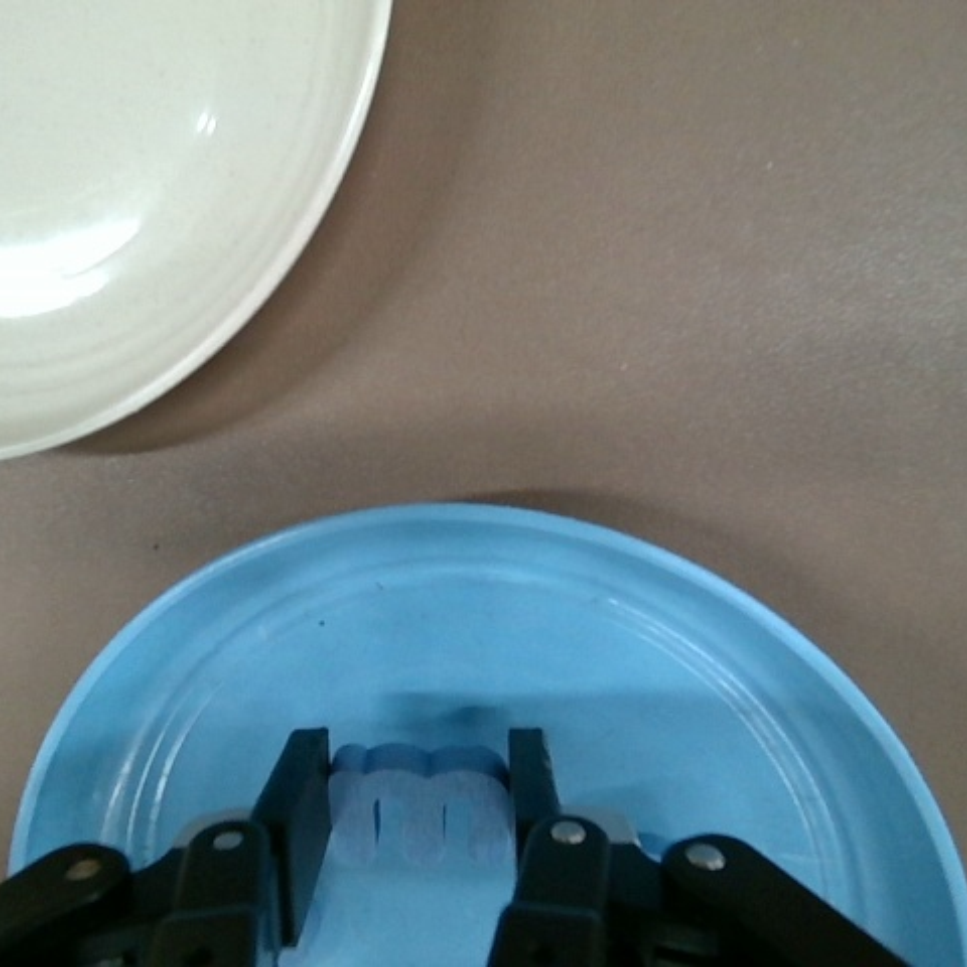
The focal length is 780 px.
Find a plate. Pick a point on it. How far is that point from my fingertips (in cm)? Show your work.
Where the fingertips would meet: at (416, 770), depth: about 16.4 cm
Plate: at (430, 625), depth: about 17.0 cm
Forward = object depth - fingertip depth = 17.0 - 16.4 = 0.6 cm
Right of the fingertips: about 0.3 cm
Down from the fingertips: about -2.9 cm
Total distance = sqrt(forward^2 + right^2 + down^2) = sqrt(0.6^2 + 0.3^2 + (-2.9)^2) = 3.0 cm
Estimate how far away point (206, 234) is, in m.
0.17
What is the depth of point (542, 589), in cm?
16.3
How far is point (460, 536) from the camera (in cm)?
15.5
